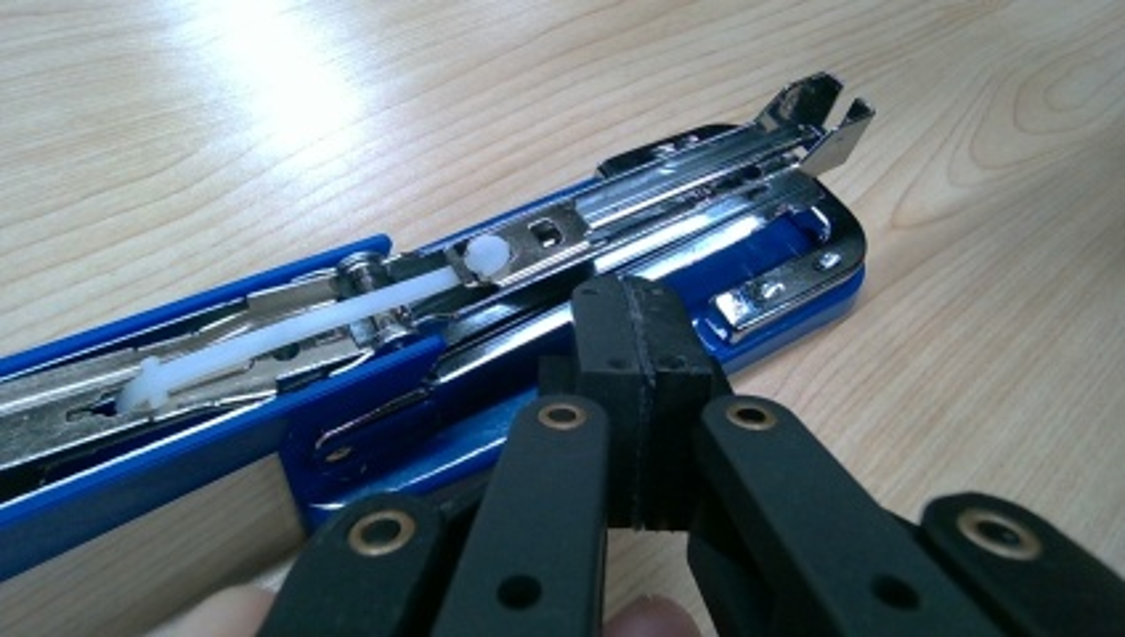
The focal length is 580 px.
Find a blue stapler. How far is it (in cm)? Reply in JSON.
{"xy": [346, 364], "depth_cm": 8.6}
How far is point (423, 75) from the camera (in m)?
0.18
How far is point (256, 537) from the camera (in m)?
0.10
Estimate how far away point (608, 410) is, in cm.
6.9
